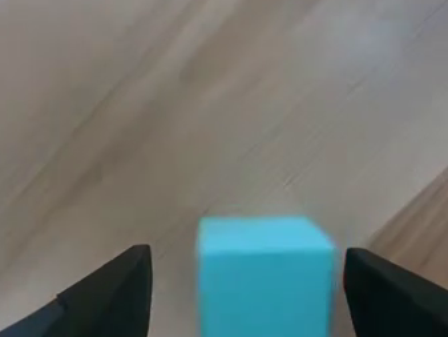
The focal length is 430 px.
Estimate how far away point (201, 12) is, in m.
0.106
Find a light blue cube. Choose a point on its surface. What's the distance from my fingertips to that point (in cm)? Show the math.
Where the fingertips would meet: at (262, 270), depth ~ 11.0 cm
Light blue cube: at (267, 293), depth ~ 9.1 cm
Forward = object depth - fingertip depth = 9.1 - 11.0 = -1.9 cm
Right of the fingertips ~ 0.0 cm
Down from the fingertips ~ 0.2 cm
Total distance = sqrt(forward**2 + right**2 + down**2) = sqrt((-1.9)**2 + 0.0**2 + 0.2**2) = 1.9 cm
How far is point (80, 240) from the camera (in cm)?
11.5
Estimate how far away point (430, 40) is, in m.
0.109
